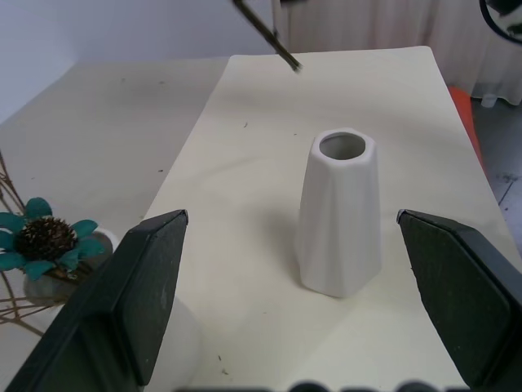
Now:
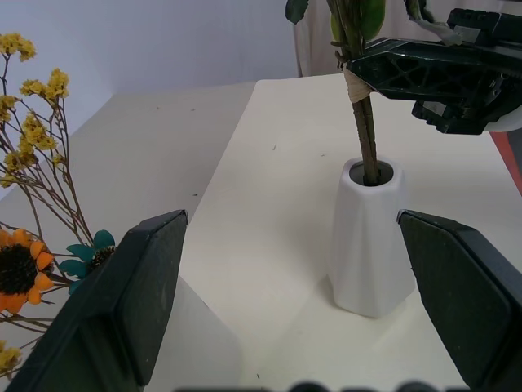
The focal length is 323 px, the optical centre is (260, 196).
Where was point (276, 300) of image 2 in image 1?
[241, 281]
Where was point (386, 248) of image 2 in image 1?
[355, 226]
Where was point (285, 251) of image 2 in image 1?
[252, 231]
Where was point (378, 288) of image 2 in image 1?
[345, 268]
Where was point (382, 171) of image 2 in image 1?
[354, 143]
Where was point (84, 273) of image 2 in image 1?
[11, 246]
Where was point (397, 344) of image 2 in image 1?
[363, 324]
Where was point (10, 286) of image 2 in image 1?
moved
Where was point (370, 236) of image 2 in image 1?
[339, 213]
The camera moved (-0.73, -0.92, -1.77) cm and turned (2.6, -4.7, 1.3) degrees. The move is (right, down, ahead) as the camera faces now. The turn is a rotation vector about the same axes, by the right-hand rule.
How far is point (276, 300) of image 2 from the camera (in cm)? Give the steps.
Match in image 1: (241, 281)
Lens distortion: small
Corrected for the turn = (241, 281) rotated by (-2.6, 4.7, -1.3) degrees = (270, 297)
Disparity in x = 270 − 276 = -6 px, too small to triangulate
Estimated depth ≈ 33.4 cm
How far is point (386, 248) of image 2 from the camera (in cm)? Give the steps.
Match in image 1: (355, 226)
Lens distortion: small
Corrected for the turn = (355, 226) rotated by (-2.6, 4.7, -1.3) degrees = (386, 239)
Disparity in y = 239 − 248 = -9 px, too small to triangulate
Estimated depth ≈ 24.6 cm
